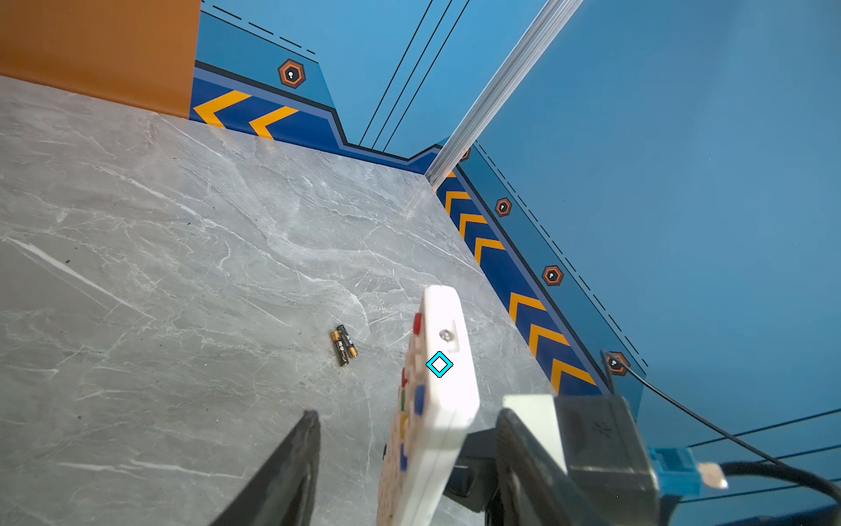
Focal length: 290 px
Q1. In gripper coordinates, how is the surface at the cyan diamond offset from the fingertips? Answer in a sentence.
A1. You'd move 1.0 centimeters to the right, 2.1 centimeters up and 0.4 centimeters forward.

